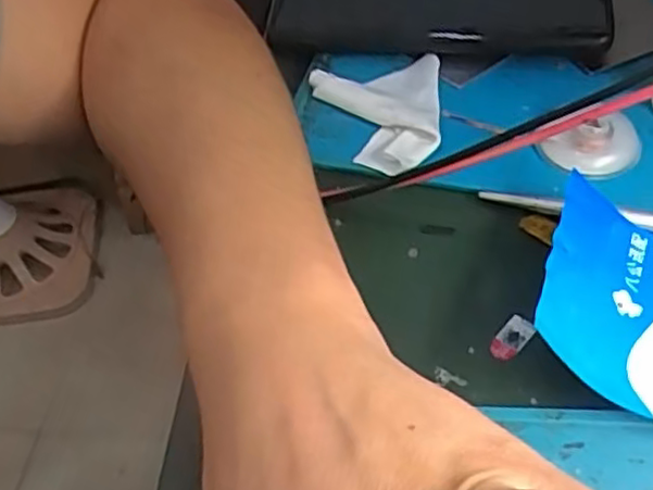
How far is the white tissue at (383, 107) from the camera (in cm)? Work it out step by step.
Endpoints: (307, 83), (438, 83)
Real size ≈ 5.9 cm
Size in the image = 438 − 307 = 131 px
Focal length ≈ 730 px
Distance = focal length × real size / size in the image = 730 × 5.9 / 131 = 32.9 cm
